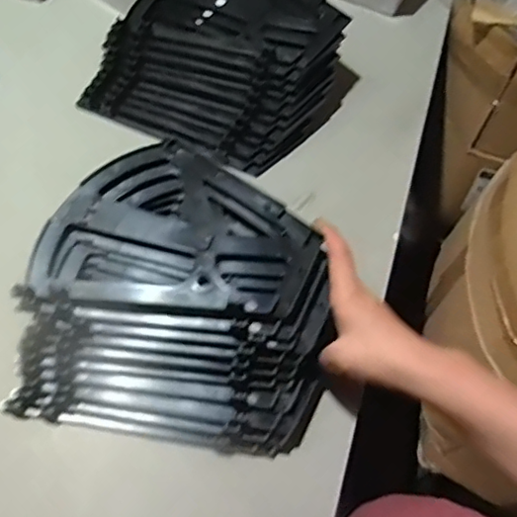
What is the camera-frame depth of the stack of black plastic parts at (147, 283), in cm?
56.1
